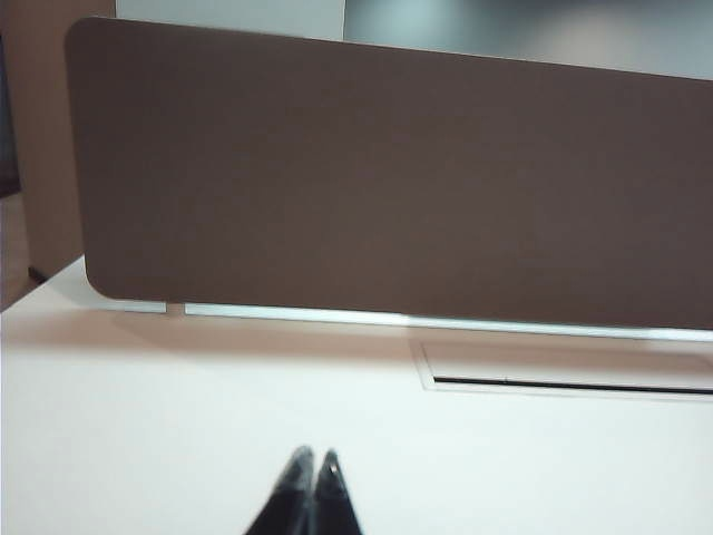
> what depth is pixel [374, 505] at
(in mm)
384 mm
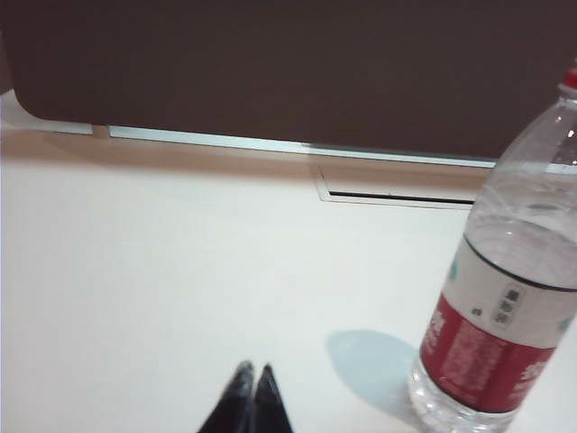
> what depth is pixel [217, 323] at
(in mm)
311 mm
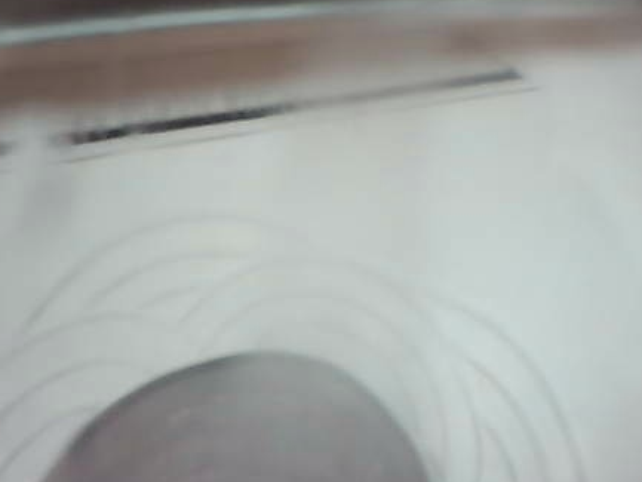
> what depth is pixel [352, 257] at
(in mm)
313 mm
